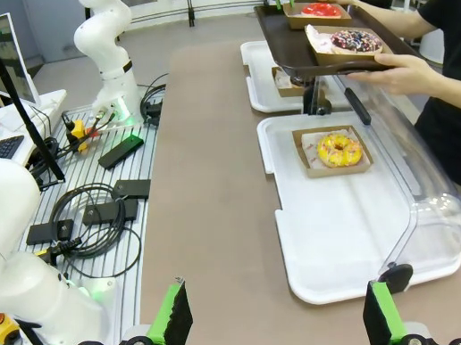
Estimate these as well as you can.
If the brown cardboard tray @ x=314, y=173 were dragged vertically to the bottom of the photo, would the bottom-right quarter contain it? yes
For the yellow donut to come early in a sideways sweep across the picture, which side should the sweep start on, right or left? right
Which side should I shove the yellow donut from, right or left, so it slides out of the frame across the closer side edge? left
